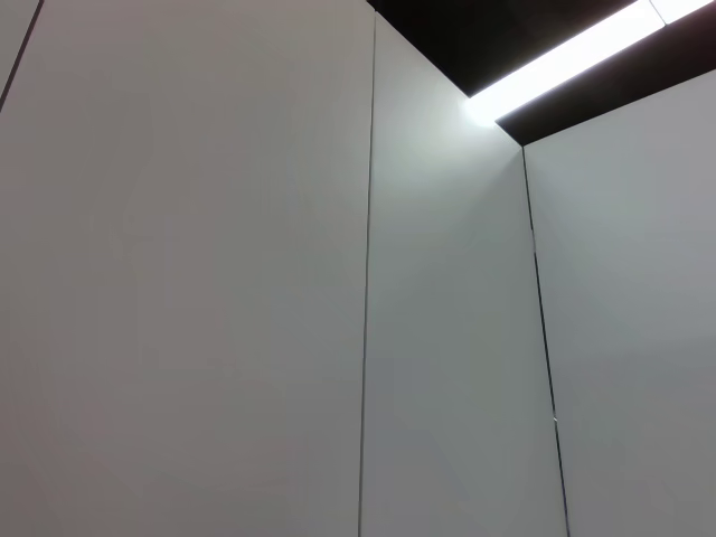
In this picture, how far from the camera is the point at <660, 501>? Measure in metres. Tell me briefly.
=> Close to 0.852m.
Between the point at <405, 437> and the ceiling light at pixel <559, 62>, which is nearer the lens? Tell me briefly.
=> The point at <405, 437> is in front.
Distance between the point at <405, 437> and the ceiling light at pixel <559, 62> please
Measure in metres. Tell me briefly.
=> Close to 2.249m.
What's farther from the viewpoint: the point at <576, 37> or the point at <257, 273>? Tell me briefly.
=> The point at <576, 37> is further away.
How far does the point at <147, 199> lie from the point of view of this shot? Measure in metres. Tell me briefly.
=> I'd say 0.545m.
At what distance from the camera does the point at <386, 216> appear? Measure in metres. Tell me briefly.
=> It's 0.801m away.
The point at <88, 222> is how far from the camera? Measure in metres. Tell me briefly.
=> The depth is 0.501m.
